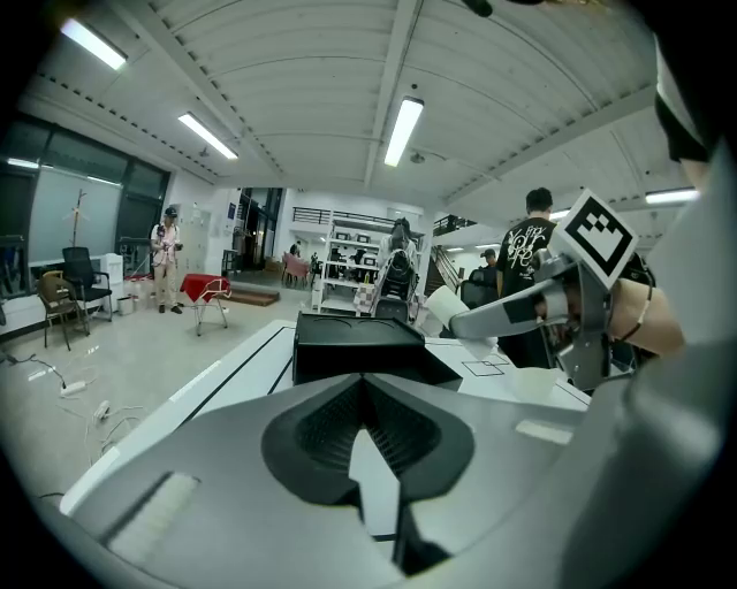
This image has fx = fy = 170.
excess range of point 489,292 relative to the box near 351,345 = 4.4 feet.
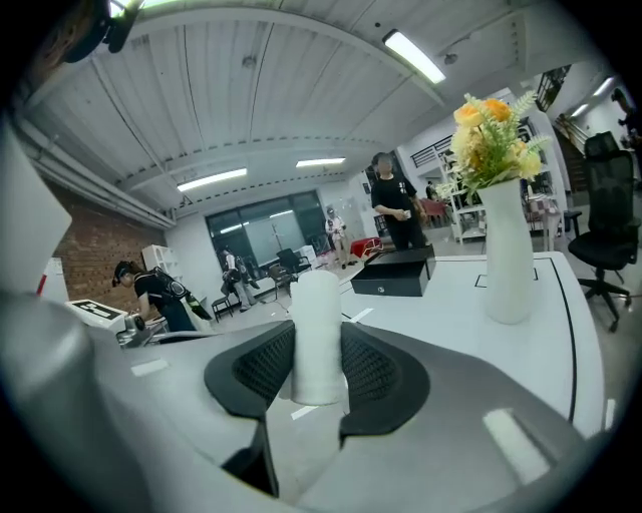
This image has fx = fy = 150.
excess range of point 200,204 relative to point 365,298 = 9.3 feet.
